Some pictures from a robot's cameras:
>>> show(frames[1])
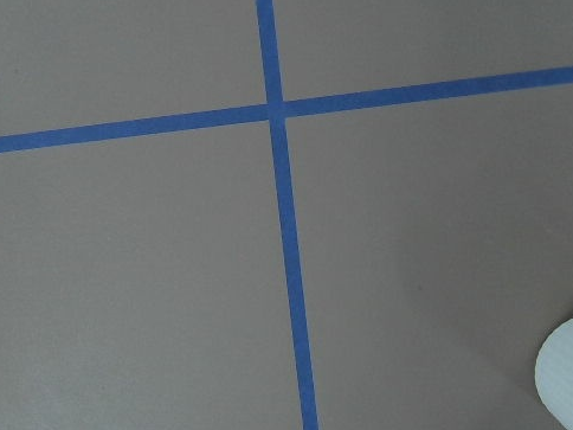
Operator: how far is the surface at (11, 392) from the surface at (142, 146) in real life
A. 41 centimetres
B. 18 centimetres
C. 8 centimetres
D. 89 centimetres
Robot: B
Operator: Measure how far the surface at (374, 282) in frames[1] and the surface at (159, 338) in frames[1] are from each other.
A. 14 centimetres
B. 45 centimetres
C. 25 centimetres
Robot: A
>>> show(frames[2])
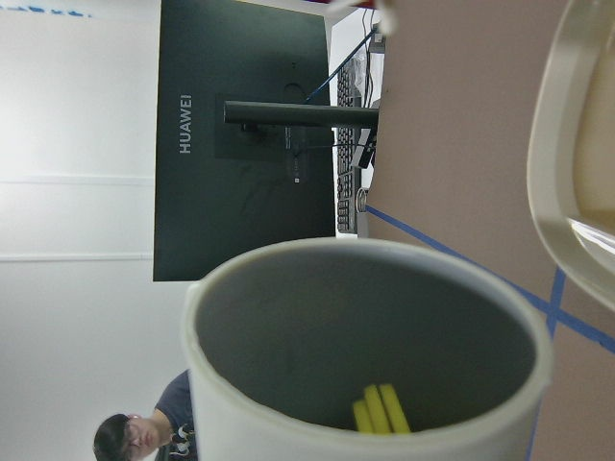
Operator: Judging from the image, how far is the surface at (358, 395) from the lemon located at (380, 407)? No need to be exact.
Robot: 1 centimetre
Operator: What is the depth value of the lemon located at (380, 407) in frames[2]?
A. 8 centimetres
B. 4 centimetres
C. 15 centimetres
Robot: C
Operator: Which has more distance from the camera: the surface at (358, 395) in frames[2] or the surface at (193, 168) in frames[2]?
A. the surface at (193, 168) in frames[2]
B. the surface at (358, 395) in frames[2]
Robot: A
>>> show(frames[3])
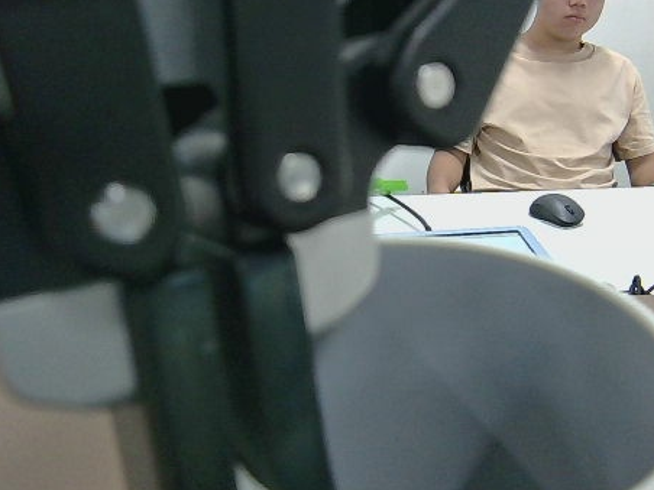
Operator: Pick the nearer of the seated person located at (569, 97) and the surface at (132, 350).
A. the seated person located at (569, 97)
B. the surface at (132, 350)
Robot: B
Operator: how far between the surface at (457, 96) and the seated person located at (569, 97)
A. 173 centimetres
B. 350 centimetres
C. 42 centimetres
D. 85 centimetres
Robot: A
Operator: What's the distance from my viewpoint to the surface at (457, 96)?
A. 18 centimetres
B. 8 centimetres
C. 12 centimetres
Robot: B
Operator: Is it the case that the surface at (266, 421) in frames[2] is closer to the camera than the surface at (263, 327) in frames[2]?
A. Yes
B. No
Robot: A
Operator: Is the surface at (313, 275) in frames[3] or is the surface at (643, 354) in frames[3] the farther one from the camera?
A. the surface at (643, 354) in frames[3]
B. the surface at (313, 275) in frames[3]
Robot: A
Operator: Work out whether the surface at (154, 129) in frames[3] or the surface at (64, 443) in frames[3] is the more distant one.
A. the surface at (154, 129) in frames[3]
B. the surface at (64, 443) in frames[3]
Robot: B
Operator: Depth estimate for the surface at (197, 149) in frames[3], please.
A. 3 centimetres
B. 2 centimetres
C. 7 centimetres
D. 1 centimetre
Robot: C
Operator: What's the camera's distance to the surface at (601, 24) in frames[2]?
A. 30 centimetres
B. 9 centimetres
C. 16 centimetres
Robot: C
